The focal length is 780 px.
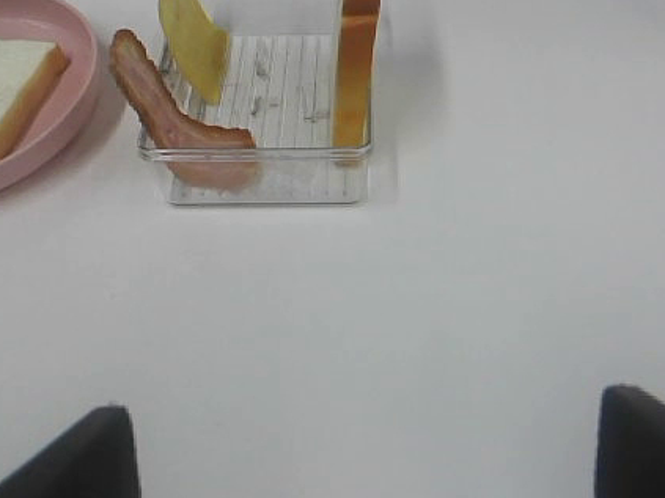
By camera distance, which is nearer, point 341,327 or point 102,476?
point 102,476

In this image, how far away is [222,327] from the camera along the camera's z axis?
41.9 centimetres

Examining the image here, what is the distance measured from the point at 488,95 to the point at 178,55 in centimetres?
20.7

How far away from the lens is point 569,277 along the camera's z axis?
43.1 cm

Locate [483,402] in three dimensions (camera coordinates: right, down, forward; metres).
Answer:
(0.074, 0.075, 0.383)

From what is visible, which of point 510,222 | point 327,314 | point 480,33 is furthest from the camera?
point 480,33

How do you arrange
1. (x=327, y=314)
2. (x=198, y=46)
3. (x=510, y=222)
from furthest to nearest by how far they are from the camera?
(x=198, y=46), (x=510, y=222), (x=327, y=314)

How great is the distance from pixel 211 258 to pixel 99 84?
159mm

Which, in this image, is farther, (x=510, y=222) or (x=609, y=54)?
(x=609, y=54)

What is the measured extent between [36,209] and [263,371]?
18.5cm

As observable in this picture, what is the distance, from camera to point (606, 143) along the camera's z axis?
49.8 centimetres

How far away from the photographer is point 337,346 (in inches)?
16.05

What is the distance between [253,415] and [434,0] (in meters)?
0.371

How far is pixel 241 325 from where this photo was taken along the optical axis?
1.375ft

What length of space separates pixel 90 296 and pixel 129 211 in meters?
0.064

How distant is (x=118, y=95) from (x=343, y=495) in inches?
12.86

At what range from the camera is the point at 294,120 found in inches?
20.62

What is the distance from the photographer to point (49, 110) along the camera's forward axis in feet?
1.734

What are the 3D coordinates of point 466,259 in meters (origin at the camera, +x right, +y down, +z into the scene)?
(0.076, 0.006, 0.441)

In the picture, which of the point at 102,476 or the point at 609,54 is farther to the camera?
the point at 609,54

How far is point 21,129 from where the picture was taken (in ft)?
1.682

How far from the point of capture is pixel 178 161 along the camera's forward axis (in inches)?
17.59

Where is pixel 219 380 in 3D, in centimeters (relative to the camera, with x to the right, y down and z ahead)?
(-5.7, 6.6, 39.8)
